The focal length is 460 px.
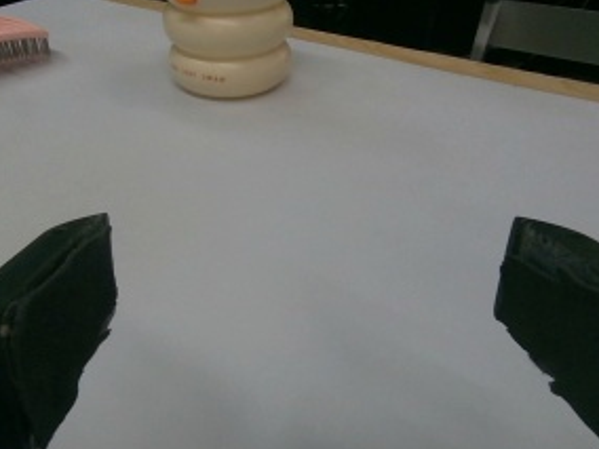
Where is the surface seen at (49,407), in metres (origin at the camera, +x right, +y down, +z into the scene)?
(-0.037, 0.027, 0.066)

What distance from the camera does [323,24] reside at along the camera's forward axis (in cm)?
177.3

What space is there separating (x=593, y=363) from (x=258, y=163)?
235 millimetres

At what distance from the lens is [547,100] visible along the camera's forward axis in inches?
14.81

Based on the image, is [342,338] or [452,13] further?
[452,13]

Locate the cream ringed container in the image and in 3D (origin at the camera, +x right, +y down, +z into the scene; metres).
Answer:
[228,28], at (-0.050, -0.139, 0.317)

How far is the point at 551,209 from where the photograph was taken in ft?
0.867

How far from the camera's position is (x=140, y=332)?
0.614ft

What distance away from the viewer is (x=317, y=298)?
0.207 metres

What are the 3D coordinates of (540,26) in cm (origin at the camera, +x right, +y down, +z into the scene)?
(76.6, -63.4, 151.5)

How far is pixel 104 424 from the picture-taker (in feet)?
0.516

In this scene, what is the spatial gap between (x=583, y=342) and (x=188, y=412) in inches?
5.17

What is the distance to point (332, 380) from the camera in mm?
177

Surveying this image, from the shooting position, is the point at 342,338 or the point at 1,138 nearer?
the point at 342,338

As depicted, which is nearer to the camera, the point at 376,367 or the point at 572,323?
the point at 572,323

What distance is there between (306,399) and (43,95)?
1.078ft

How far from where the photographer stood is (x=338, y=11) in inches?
71.02

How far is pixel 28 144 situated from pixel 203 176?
130mm
